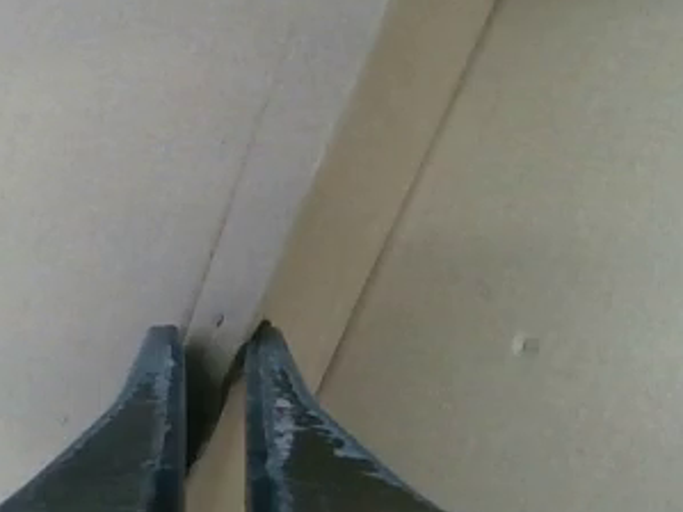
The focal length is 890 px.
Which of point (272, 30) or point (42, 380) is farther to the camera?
point (42, 380)

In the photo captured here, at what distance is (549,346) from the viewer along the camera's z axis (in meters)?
0.178

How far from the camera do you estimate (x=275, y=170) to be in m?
0.151

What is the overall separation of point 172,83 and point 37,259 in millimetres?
49

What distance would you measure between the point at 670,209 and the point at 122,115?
102mm

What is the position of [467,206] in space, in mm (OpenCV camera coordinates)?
(24, -10, 182)

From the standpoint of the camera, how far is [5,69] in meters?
0.177

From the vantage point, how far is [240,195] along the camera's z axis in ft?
0.504

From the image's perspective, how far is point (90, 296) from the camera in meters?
0.174

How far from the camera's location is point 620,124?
0.560 ft

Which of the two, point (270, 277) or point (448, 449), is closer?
point (270, 277)

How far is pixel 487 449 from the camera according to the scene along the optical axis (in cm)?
18.4

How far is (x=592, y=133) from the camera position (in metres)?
0.172

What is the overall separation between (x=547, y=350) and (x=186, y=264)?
72 mm

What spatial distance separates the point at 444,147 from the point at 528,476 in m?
0.067

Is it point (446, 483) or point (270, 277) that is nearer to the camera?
point (270, 277)

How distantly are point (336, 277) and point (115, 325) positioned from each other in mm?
44

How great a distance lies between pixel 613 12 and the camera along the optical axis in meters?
0.170

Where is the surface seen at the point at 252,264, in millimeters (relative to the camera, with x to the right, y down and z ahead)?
(-15, 1, 152)

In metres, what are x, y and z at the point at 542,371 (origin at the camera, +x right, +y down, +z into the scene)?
(0.038, 0.022, 0.179)

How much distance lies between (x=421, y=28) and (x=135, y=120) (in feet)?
0.179
